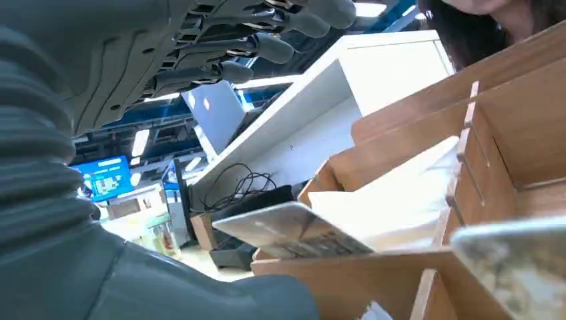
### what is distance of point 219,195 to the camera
103.1 centimeters

